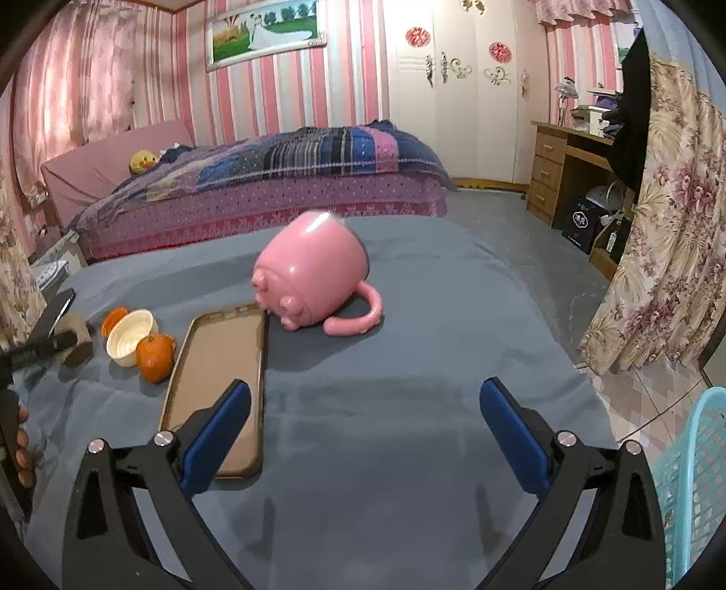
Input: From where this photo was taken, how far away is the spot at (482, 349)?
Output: approx. 183 millimetres
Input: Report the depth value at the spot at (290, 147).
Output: approx. 992 millimetres
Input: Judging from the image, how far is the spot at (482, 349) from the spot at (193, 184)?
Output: approx. 1238 millimetres
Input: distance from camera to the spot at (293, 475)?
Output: approx. 122 millimetres
